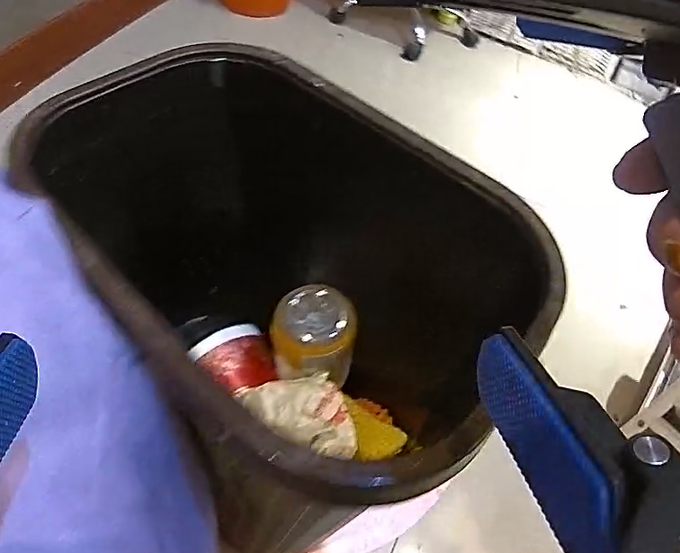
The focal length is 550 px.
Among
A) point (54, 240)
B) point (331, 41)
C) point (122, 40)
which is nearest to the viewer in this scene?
point (54, 240)

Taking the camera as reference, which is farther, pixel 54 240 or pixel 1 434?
pixel 54 240

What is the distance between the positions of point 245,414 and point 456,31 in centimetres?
184.1

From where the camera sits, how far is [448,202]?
1.046 feet

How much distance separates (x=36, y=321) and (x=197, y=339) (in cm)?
35.0

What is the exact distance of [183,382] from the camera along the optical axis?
19.5cm

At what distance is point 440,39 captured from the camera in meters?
1.69

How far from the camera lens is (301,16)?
1.62 metres

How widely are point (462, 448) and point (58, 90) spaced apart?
4.424 ft

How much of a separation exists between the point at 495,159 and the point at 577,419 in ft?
4.34

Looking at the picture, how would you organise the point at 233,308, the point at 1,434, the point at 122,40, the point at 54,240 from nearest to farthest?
the point at 1,434 → the point at 54,240 → the point at 233,308 → the point at 122,40

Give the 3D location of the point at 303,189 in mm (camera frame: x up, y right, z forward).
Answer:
(61, -26, 387)

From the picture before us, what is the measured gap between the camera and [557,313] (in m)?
0.25

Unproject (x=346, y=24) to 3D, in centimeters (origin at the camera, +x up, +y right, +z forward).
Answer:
(79.6, 3.7, 164.0)

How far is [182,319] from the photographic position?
20.59 inches

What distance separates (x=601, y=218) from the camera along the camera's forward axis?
1.26m

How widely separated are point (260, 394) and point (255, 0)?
1.49 m

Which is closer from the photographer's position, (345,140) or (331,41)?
(345,140)

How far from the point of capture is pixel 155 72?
0.33 meters

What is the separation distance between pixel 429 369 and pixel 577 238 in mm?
941

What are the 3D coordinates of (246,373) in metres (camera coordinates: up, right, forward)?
(-0.081, -0.075, 0.448)

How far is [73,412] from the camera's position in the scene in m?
0.17

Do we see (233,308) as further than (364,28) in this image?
No
